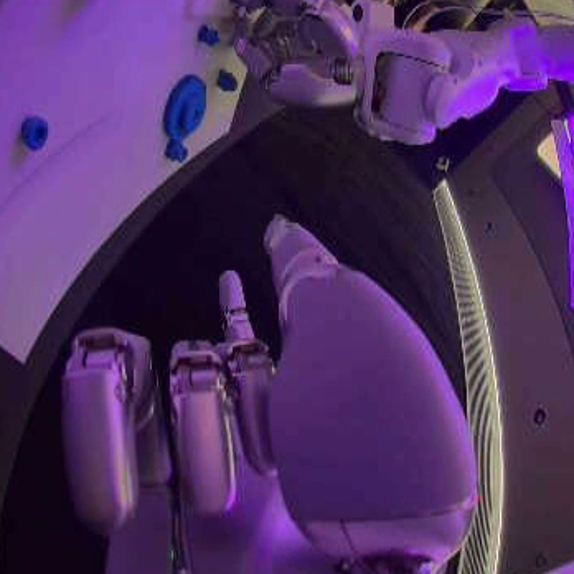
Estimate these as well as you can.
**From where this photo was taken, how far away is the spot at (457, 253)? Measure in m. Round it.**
1.62

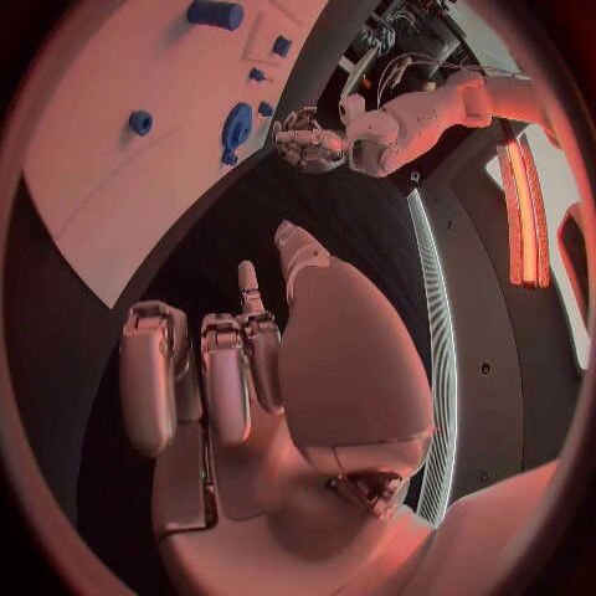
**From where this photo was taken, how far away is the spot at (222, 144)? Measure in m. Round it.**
0.19

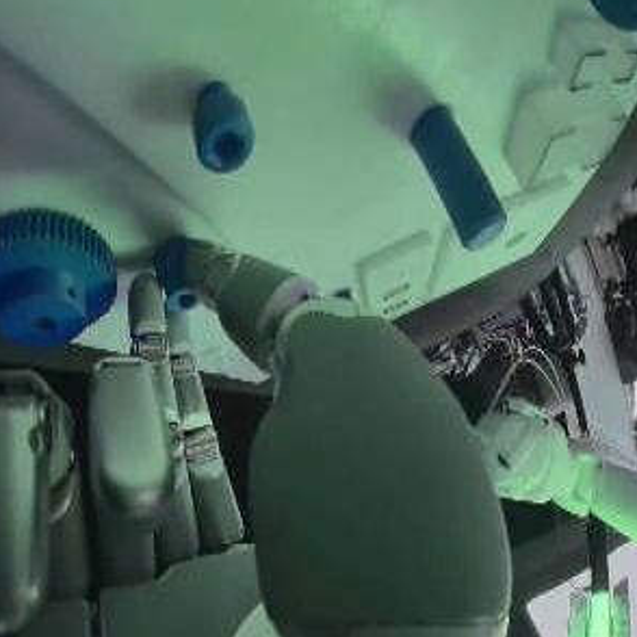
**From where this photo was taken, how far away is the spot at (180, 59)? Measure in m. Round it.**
0.05

